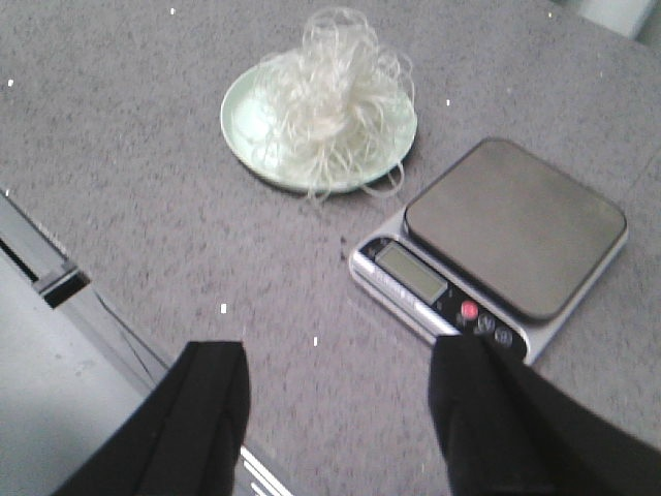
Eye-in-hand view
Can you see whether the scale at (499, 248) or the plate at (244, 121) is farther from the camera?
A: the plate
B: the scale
A

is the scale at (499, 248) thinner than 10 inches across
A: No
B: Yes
B

